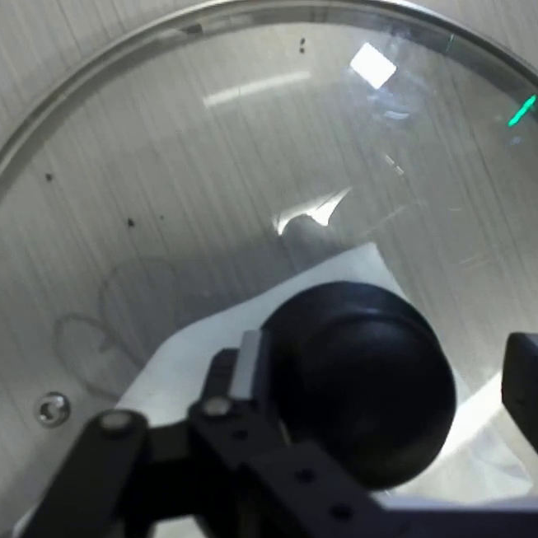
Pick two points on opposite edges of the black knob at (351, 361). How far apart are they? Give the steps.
True span ≈ 5.9 cm
Edge pixels: (317, 287), (407, 481)
Apparent span = √((407 − 317)² + (481 − 287)²) = 214 px
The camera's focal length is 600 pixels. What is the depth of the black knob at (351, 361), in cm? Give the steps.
Depth = focal length × true span / apparent span = 600 × 5.9 / 214 = 16.5 cm
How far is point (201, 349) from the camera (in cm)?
20.6
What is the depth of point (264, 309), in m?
0.208
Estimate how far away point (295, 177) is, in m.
0.214
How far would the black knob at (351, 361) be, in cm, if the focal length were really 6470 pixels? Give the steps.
Depth = focal length × true span / apparent span = 6470 × 5.9 / 214 = 178.4 cm
